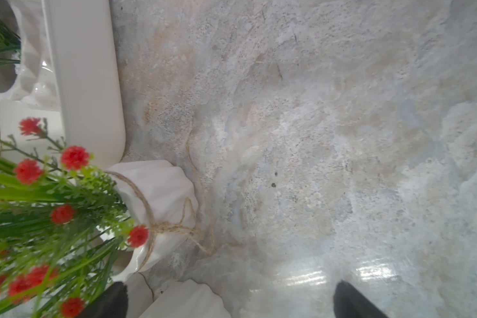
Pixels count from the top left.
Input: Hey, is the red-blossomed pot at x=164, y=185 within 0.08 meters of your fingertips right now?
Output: No
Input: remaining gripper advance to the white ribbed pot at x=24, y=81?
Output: I'd say 14.1 centimeters.
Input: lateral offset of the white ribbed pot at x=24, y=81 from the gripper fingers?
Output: Just about 18.8 centimeters to the left.
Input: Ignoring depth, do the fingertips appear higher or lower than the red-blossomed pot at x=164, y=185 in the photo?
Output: In the photo, the fingertips appear lower than the red-blossomed pot at x=164, y=185.
